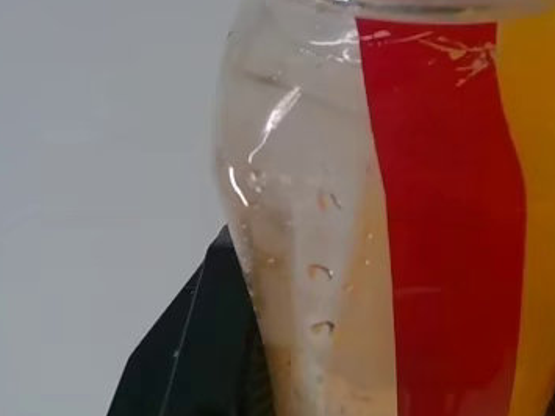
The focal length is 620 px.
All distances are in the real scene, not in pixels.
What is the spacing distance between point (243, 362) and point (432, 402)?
0.81 inches

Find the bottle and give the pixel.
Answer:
(443, 263)

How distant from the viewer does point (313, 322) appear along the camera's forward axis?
6.8cm

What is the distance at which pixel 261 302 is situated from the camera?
0.233 ft

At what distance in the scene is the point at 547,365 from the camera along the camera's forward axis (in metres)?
0.064

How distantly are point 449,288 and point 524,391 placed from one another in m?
0.015

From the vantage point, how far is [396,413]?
0.222 feet

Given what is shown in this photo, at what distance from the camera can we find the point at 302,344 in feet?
0.225

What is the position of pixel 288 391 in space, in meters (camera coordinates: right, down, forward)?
(0.002, 0.021, 0.073)

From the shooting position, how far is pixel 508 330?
2.43 inches

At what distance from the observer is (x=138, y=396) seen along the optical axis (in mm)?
65

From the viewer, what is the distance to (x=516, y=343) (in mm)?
62

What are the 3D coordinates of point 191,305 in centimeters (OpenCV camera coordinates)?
(-0.9, 1.1, 7.2)
